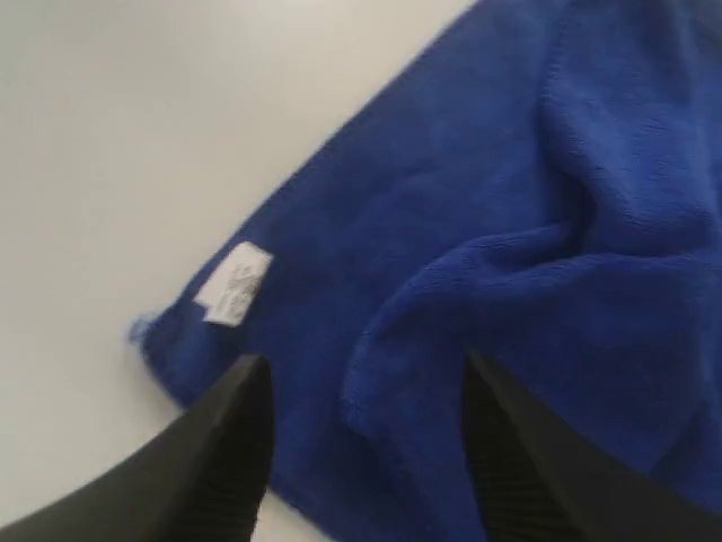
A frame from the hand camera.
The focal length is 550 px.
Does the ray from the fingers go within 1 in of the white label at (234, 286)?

nope

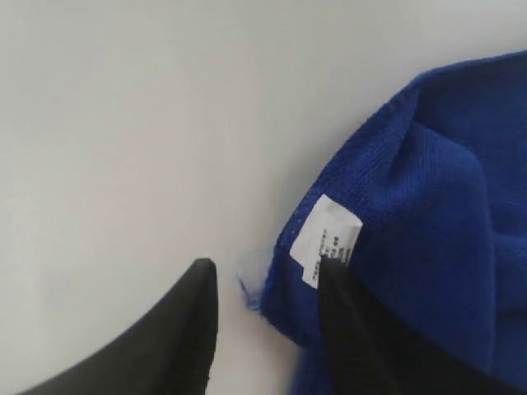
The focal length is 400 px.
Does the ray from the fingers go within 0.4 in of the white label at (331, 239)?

nope

